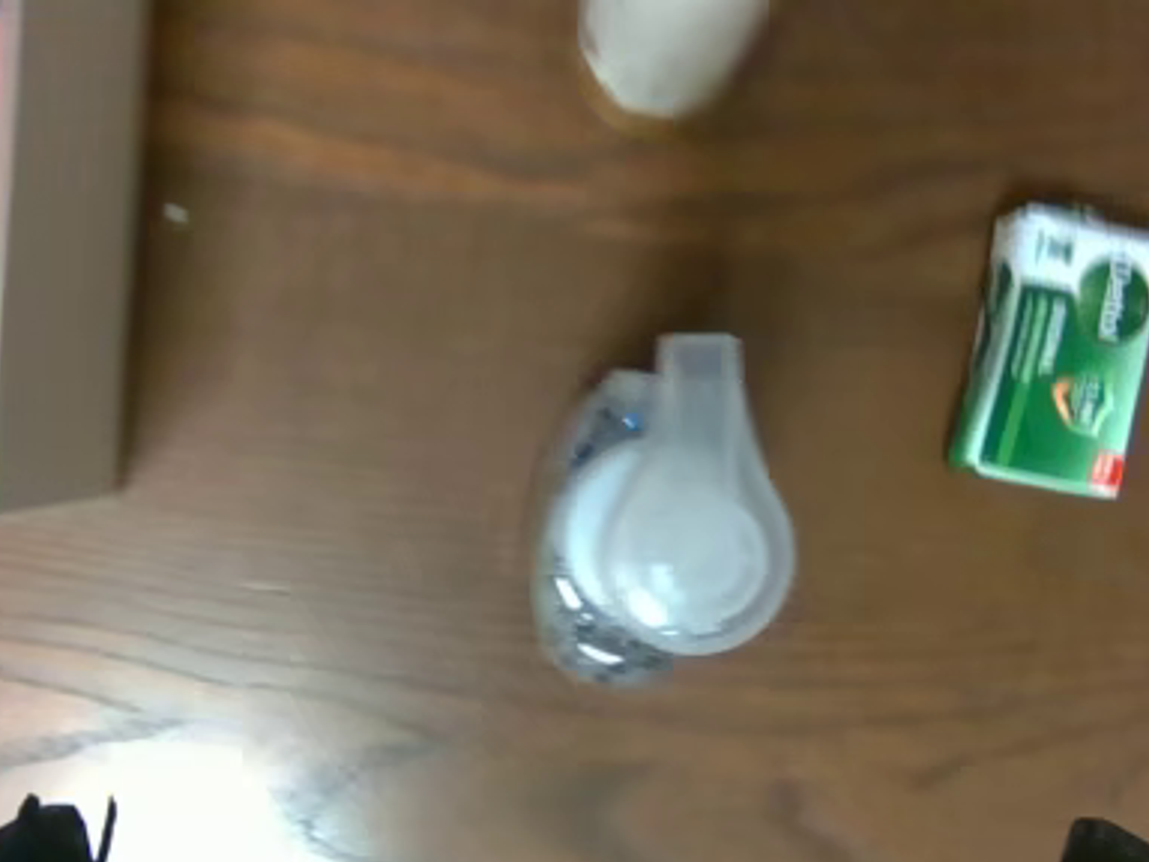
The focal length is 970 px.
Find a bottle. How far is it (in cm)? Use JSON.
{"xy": [653, 55], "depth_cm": 25.9}
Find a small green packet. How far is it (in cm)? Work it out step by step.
Location: (1078, 270)
Endpoints: (1034, 484), (1089, 217)
Size in pixels = √((1089 − 1034)² + (484 − 217)²) = 273 px
Physical size ≈ 8.8 cm
Depth = focal length × physical size ÷ size in pixels = 970 × 8.8 ÷ 273 = 31.3 cm
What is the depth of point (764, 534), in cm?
17.3
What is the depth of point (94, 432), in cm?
29.1
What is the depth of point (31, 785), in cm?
32.7
